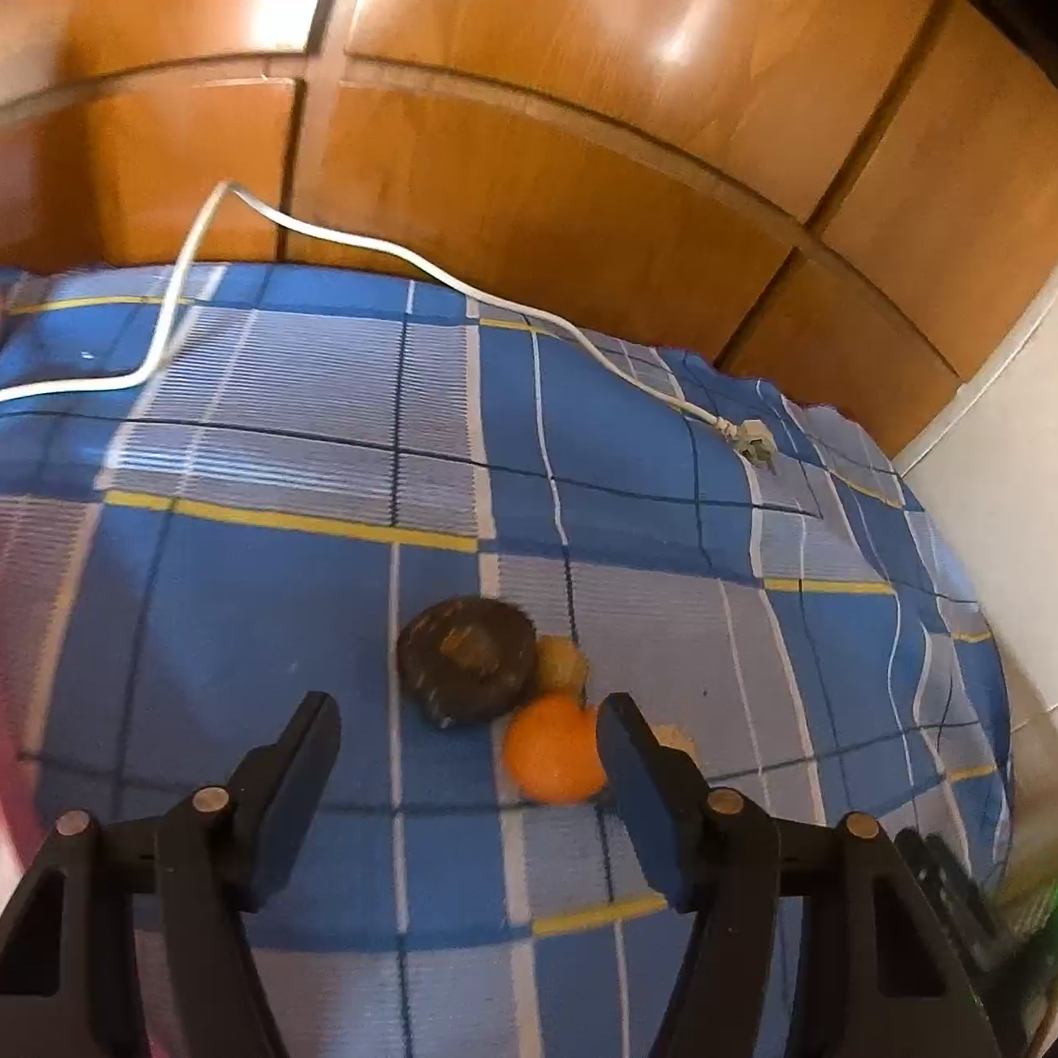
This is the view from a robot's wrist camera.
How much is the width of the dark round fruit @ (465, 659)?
Probably around 46 mm.

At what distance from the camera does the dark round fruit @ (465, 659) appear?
Estimated at 163 mm.

